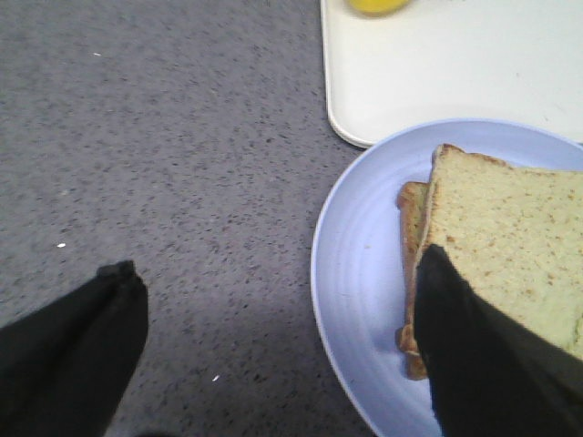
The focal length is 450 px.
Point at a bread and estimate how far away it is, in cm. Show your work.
Position in the image: (414, 191)
Endpoints: (410, 378), (412, 182)
Size in pixels = √((412 − 410)² + (378 − 182)²) = 196 px
True size ≈ 11.6 cm
Distance from the camera = focal length × true size / size in pixels = 450 × 11.6 / 196 = 26.6 cm
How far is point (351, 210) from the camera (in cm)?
28.5
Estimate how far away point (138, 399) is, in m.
0.238
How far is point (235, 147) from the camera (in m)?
0.324
